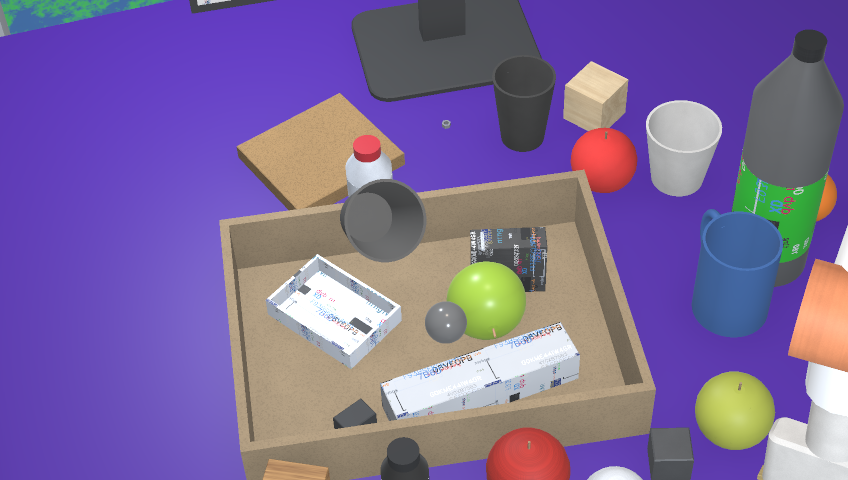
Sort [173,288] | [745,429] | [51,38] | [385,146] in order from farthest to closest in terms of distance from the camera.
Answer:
1. [51,38]
2. [385,146]
3. [173,288]
4. [745,429]

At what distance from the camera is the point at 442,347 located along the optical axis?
155.0cm

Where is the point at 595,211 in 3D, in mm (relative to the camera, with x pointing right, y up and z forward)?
(183, 30, 1574)

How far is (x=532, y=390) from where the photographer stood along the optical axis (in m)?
1.499

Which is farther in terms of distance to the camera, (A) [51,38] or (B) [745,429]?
(A) [51,38]

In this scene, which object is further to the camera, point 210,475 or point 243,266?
point 243,266

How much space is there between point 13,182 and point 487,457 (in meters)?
0.674

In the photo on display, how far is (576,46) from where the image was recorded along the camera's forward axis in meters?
1.864

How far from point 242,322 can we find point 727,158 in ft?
1.959

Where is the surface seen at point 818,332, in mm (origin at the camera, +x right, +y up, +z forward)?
(295, -69, 1103)

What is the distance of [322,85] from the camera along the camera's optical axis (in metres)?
1.831

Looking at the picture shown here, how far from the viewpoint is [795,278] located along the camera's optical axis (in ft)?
5.241

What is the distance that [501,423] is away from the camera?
1.419 m

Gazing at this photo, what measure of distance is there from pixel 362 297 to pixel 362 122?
0.847ft

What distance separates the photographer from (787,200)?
1.492 metres

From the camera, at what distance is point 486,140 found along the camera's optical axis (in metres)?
1.757

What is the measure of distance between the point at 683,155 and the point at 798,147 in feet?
0.661
